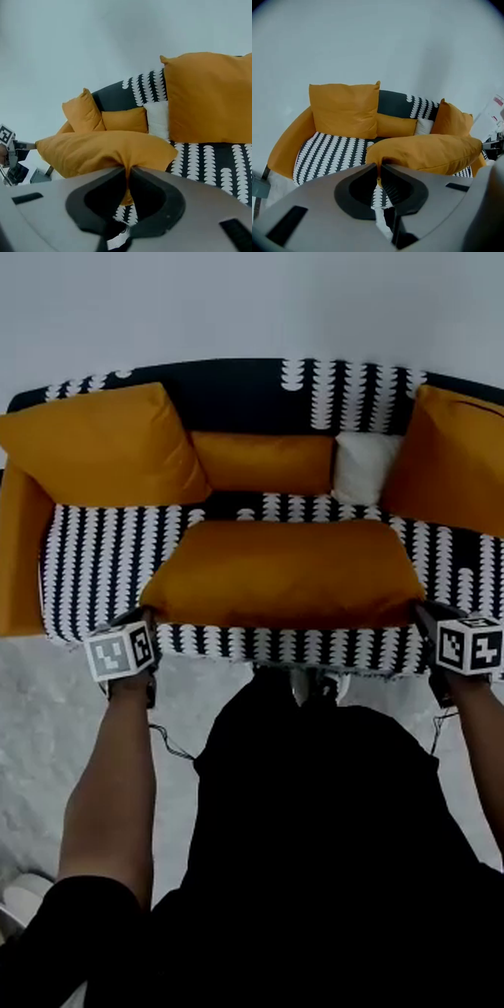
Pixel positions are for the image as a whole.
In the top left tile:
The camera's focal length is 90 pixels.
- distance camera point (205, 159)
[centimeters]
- ~31.0 cm
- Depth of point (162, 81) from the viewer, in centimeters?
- ~41.7 cm
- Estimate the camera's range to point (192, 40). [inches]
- ~10.5 in
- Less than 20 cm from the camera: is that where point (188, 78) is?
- no
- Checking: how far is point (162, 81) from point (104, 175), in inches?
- ~18.4 in
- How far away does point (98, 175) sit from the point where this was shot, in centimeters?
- ~8.6 cm
